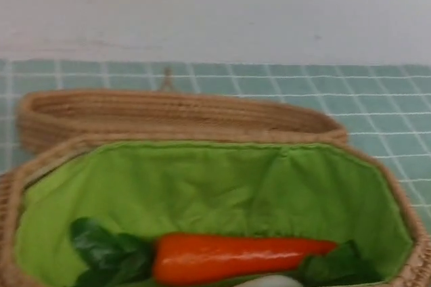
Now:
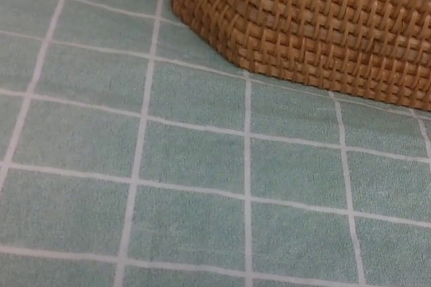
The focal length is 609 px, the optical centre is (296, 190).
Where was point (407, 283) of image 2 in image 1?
out of view
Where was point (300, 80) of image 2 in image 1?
out of view
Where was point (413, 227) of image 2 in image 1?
out of view
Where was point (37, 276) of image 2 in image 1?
out of view
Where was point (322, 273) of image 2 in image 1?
out of view
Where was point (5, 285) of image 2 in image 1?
out of view
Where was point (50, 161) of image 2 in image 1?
out of view
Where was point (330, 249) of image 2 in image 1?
out of view
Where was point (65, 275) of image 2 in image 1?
out of view
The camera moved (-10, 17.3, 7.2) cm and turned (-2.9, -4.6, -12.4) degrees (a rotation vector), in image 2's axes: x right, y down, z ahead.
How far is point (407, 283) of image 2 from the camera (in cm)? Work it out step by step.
In image 1: out of view, so can't triangulate
Estimated depth ≈ 24.9 cm
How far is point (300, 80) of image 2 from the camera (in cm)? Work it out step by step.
In image 1: out of view, so can't triangulate
Estimated depth ≈ 31.7 cm
